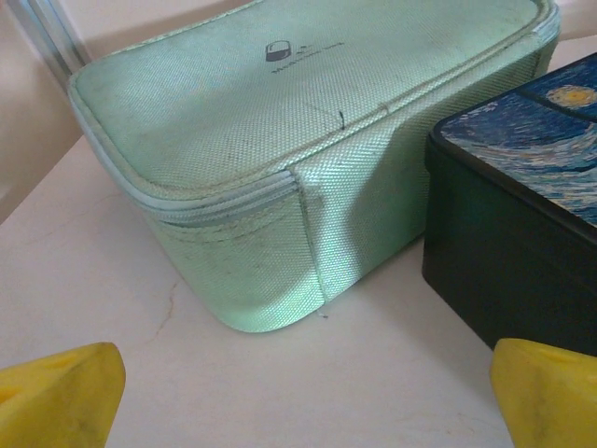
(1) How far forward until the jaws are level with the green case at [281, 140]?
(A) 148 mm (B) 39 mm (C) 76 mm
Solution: C
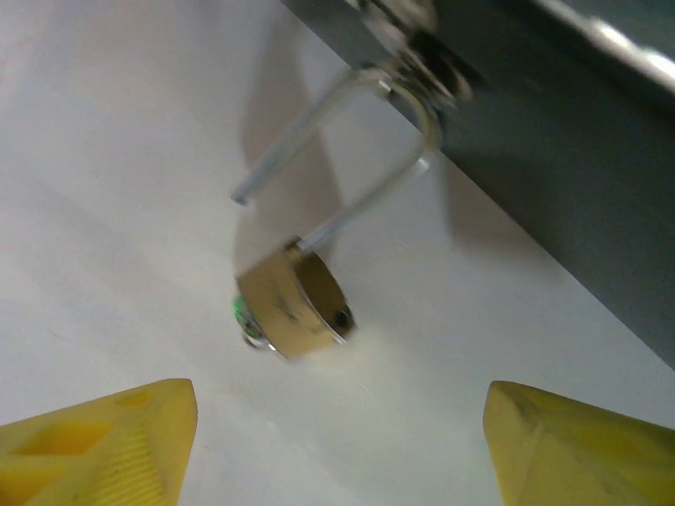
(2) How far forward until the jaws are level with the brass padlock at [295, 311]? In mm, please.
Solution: 22 mm
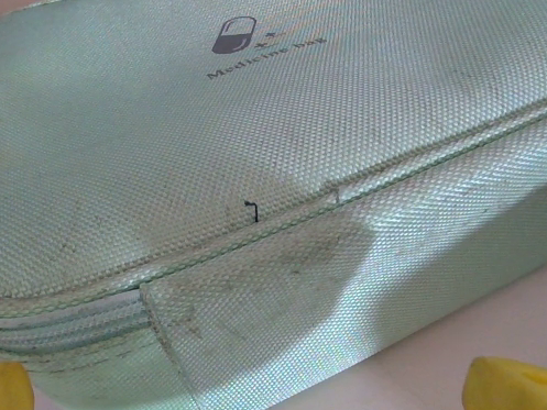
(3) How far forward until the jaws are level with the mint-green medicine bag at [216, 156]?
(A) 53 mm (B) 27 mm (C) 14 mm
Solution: A
